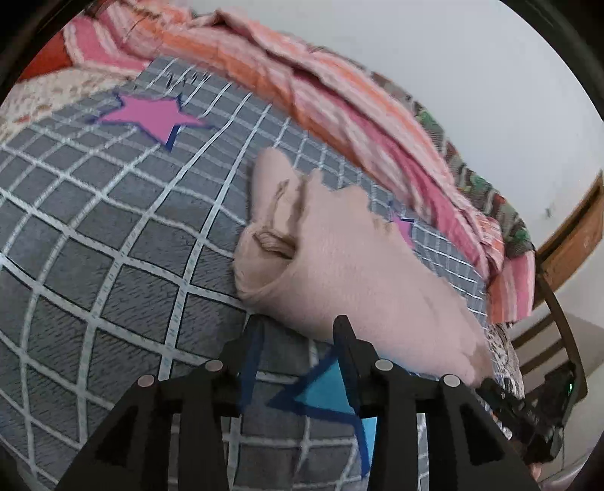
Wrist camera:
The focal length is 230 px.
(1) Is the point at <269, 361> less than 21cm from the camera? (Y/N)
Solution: Y.
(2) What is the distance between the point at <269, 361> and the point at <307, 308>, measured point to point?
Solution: 4cm.
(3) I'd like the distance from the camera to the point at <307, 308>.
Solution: 13cm.
